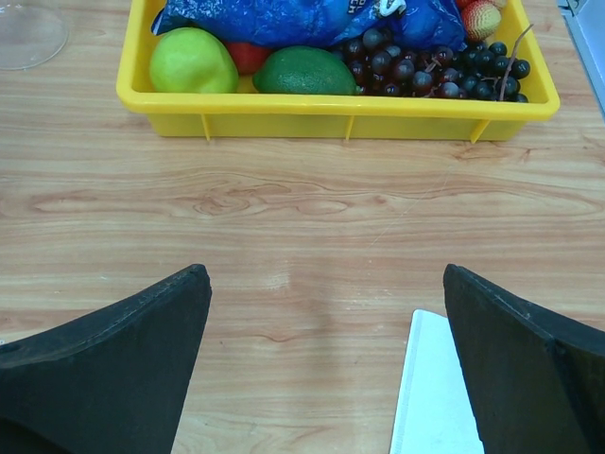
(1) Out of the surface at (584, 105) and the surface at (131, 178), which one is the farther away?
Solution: Checking the surface at (584, 105) against the surface at (131, 178), the farther from the camera turns out to be the surface at (584, 105).
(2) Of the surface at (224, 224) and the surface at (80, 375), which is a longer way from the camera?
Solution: In this photo, of the surface at (224, 224) and the surface at (80, 375), the more distant one is the surface at (224, 224).
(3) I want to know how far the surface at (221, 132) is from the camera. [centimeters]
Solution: The camera is separated from the surface at (221, 132) by 36.6 cm.
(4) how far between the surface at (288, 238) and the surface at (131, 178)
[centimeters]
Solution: distance from the surface at (288, 238) to the surface at (131, 178) is roughly 14.3 cm
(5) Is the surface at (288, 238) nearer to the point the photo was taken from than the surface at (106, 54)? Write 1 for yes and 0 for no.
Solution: 1
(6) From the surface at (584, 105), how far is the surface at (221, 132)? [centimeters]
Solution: The distance from the surface at (584, 105) to the surface at (221, 132) is 39.3 cm.
